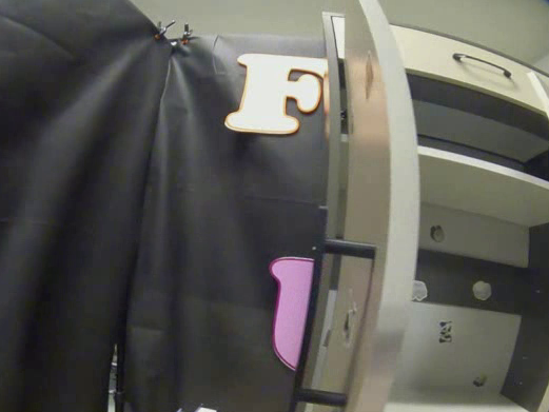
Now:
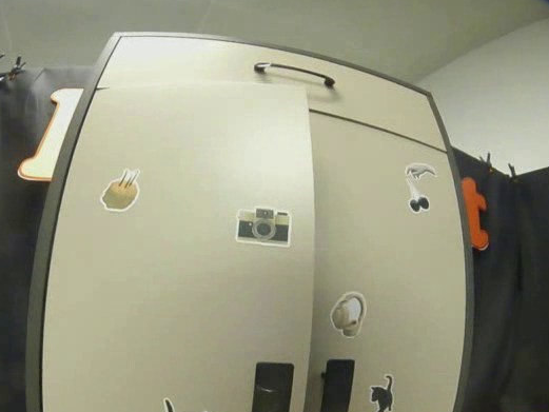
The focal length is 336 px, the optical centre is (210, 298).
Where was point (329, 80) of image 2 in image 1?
[506, 72]
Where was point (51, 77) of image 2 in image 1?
[229, 43]
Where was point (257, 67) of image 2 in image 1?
[455, 57]
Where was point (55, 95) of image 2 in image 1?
[241, 59]
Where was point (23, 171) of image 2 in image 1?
[231, 123]
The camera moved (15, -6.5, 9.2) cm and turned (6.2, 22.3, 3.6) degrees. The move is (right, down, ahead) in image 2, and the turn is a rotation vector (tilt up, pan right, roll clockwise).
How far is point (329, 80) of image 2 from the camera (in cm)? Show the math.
In image 1: (506, 72)
Lens distortion: too large to triangulate
Depth ~ 33.0 cm
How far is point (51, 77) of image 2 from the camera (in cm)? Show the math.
In image 1: (229, 43)
Lens distortion: too large to triangulate
Depth ~ 62.8 cm
